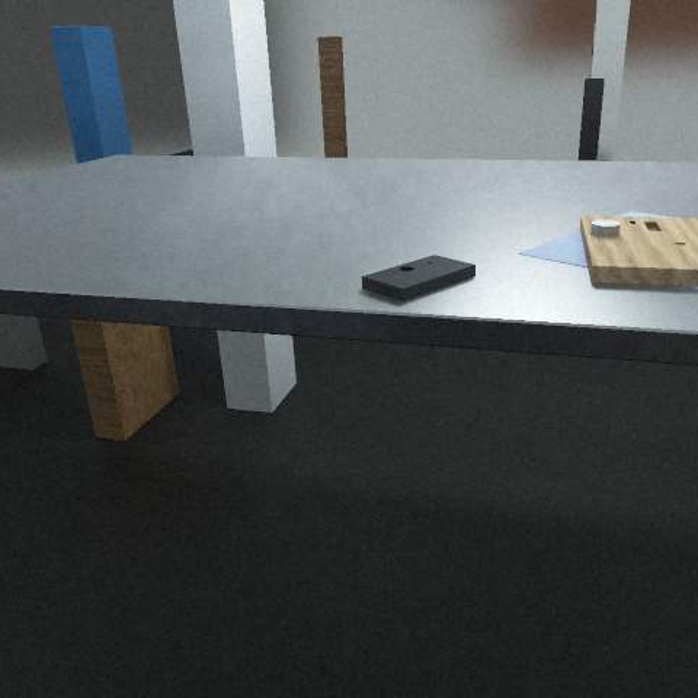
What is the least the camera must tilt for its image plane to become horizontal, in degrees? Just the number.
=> 67
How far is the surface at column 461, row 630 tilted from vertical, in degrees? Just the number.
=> 90
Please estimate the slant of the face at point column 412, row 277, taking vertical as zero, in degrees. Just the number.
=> 89
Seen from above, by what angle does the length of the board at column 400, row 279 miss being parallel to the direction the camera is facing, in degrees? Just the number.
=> 50
